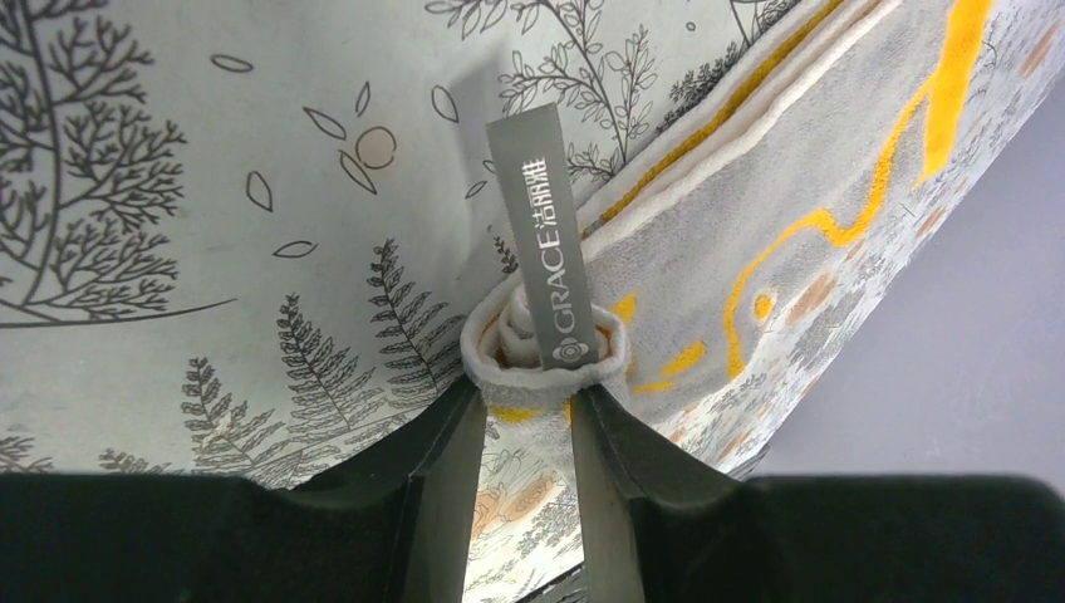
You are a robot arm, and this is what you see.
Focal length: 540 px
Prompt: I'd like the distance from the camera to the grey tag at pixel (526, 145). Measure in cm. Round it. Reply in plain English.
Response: In this image, the depth of the grey tag at pixel (526, 145) is roughly 10 cm.

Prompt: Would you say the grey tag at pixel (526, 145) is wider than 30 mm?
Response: No.

